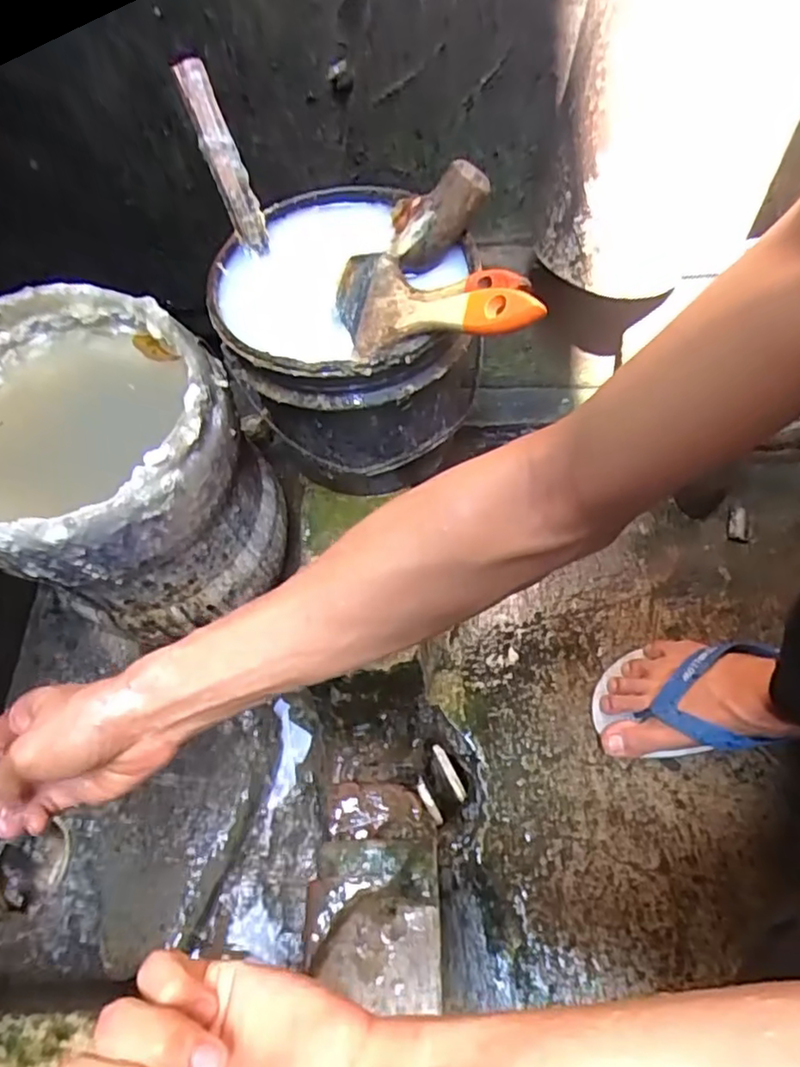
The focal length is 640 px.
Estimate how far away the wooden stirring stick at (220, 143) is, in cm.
47.6
